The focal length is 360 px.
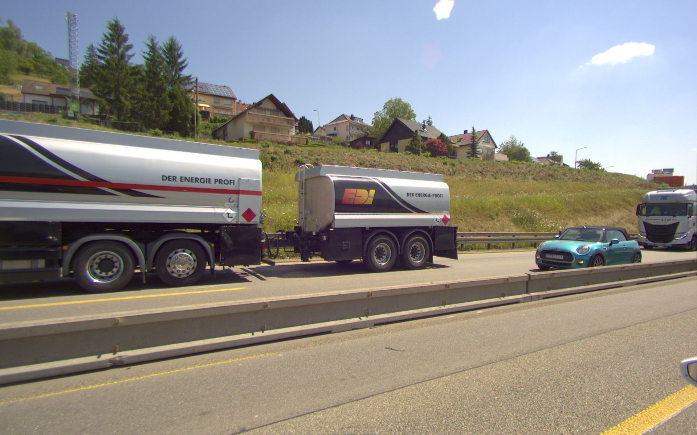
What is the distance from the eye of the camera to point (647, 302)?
671cm

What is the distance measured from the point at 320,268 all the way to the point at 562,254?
7524mm

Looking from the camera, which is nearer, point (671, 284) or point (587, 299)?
point (587, 299)

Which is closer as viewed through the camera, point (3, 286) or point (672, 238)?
point (3, 286)

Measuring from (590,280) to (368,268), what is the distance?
5.49 m

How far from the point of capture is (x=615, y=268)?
8877 mm

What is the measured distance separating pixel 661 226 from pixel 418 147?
45.3 metres

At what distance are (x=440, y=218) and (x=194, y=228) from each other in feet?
24.0

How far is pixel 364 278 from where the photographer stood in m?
8.43

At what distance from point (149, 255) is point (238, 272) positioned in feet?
6.74

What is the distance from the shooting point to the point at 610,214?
3758 centimetres

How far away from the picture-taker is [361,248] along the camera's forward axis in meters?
9.82

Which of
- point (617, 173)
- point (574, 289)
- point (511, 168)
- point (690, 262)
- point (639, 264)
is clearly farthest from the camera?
point (617, 173)

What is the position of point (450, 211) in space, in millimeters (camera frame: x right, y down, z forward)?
(3226, -285, 11629)

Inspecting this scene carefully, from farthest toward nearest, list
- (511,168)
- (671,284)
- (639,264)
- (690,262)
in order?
(511,168) → (690,262) → (639,264) → (671,284)

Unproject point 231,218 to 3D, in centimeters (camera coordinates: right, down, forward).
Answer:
(-272, -4, 808)

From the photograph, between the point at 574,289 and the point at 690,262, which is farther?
the point at 690,262

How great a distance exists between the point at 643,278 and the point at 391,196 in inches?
278

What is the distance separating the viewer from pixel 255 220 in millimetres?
8422

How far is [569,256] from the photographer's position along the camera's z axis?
1105 cm

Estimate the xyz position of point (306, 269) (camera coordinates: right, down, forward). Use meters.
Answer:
(-1.24, 1.30, 9.88)

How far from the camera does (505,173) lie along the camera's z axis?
5577cm

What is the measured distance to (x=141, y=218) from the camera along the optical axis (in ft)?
23.6
